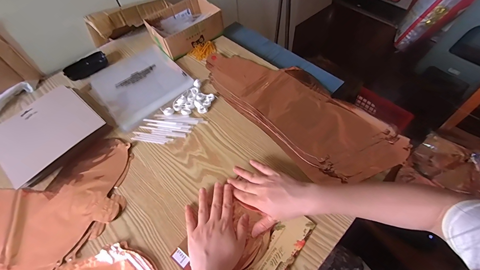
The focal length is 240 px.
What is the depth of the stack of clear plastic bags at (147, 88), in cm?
60.7
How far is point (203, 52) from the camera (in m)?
0.65
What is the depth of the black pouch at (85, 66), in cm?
64.0
